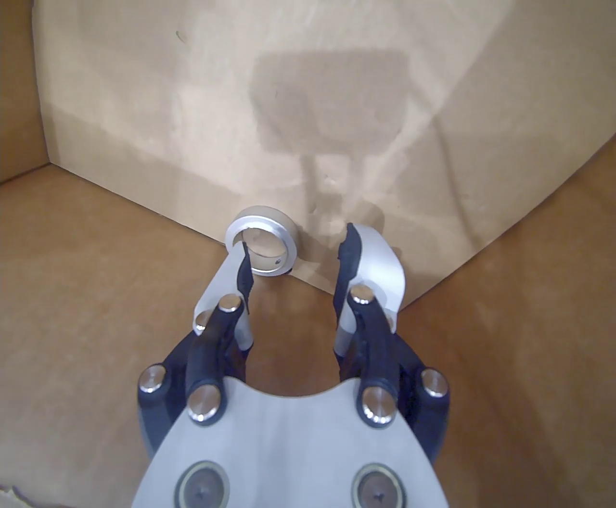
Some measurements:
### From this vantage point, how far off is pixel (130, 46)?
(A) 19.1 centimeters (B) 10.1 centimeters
(B)

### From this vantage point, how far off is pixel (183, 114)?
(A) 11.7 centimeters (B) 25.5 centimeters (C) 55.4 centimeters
(A)

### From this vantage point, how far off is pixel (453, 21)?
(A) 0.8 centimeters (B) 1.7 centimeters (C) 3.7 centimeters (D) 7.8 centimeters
(D)

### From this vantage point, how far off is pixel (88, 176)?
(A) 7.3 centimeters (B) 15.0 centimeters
(B)

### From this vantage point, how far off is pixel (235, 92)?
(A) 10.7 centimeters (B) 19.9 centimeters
(A)

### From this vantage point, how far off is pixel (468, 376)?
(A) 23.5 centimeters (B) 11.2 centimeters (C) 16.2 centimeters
(B)

